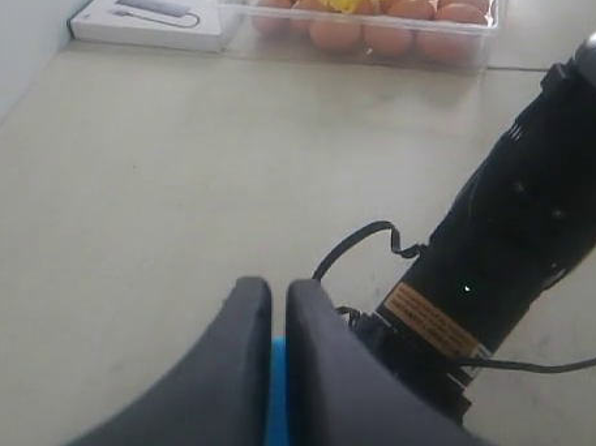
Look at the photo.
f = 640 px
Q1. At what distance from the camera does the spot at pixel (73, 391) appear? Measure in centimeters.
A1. About 44.5cm.

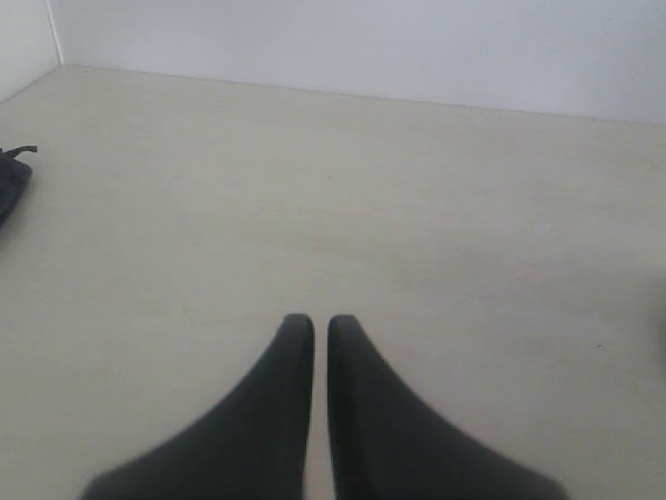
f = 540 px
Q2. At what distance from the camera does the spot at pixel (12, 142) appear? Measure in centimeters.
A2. About 53.9cm.

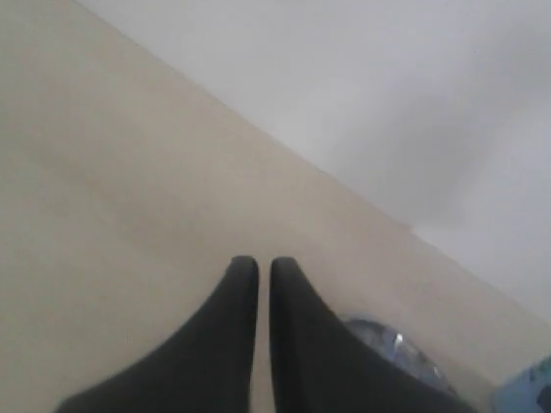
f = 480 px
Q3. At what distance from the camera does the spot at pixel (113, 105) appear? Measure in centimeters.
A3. About 51.1cm.

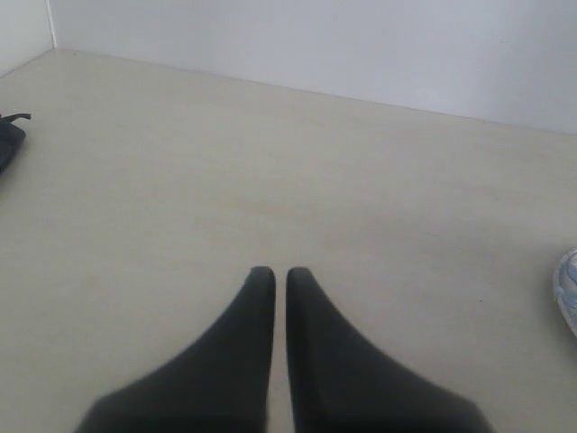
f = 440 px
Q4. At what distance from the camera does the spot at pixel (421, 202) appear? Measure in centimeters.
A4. About 47.6cm.

